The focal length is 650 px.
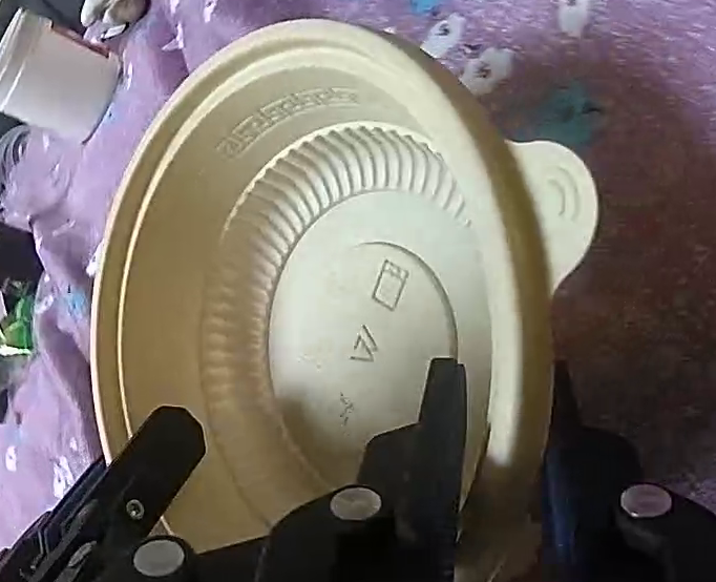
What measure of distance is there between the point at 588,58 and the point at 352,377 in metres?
0.107

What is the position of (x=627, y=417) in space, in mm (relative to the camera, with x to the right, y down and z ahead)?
(58, 29, 133)

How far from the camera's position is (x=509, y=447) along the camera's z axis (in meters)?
0.094

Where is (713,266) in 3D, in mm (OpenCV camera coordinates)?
(76, -4, 124)

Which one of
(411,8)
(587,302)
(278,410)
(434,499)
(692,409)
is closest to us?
(434,499)

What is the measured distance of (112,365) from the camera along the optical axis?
183 mm

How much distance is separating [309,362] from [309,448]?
0.94 inches

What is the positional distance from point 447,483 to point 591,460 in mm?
22

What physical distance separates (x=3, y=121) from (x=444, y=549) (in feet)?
5.708

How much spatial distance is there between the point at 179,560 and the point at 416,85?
82 millimetres

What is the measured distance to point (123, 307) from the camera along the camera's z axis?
18.5cm

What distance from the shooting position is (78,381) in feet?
1.151

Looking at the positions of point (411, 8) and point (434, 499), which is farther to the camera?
point (411, 8)

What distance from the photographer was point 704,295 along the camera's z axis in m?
0.125

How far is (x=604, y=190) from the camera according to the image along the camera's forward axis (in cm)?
15.1

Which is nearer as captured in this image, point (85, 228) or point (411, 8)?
point (411, 8)

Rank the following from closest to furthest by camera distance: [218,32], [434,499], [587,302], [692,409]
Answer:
[434,499]
[692,409]
[587,302]
[218,32]

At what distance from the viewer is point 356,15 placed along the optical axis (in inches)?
9.99

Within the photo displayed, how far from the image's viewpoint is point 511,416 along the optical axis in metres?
0.094

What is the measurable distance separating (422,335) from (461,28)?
0.379 feet

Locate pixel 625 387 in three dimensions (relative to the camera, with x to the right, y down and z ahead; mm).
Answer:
(59, 23, 135)

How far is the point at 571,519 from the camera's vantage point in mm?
78

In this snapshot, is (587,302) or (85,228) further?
(85,228)
